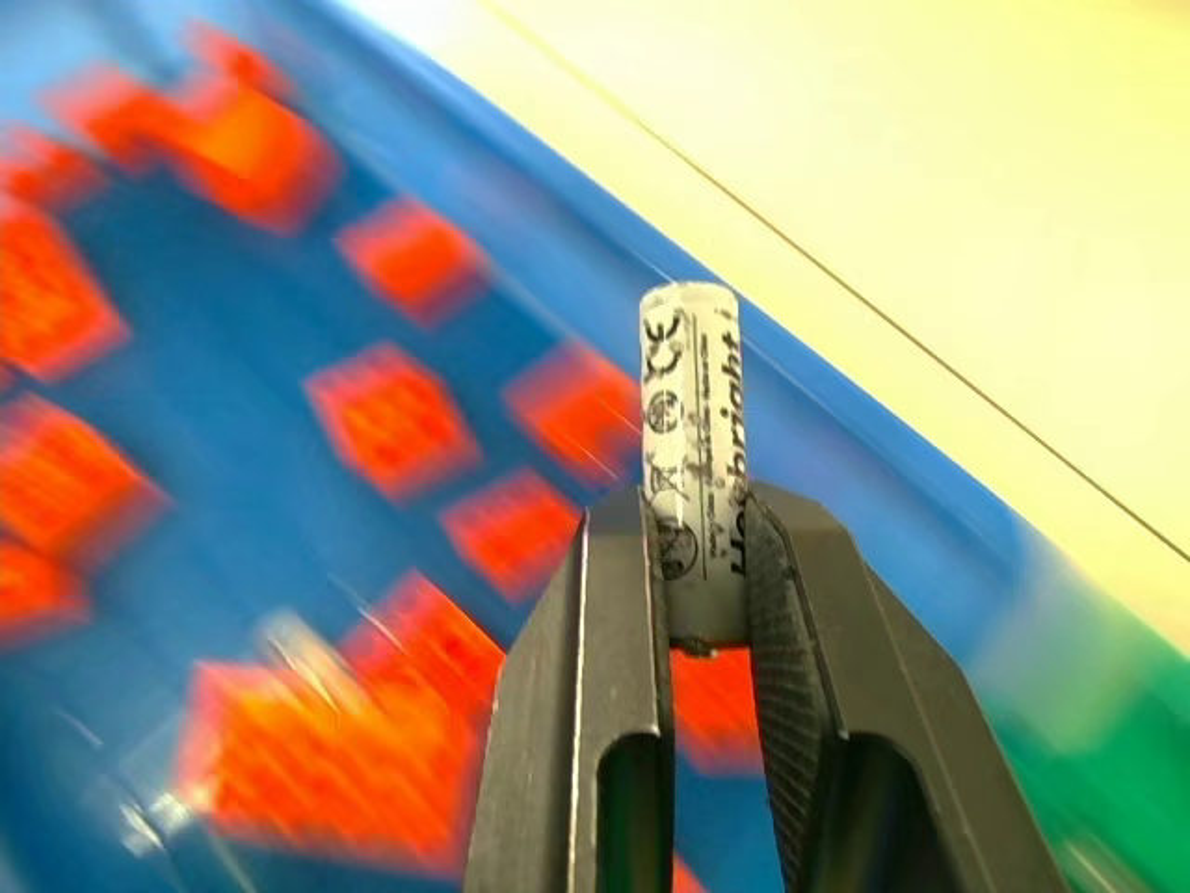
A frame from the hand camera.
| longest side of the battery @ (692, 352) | 4.8 centimeters |
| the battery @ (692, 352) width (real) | 1.3 centimeters |
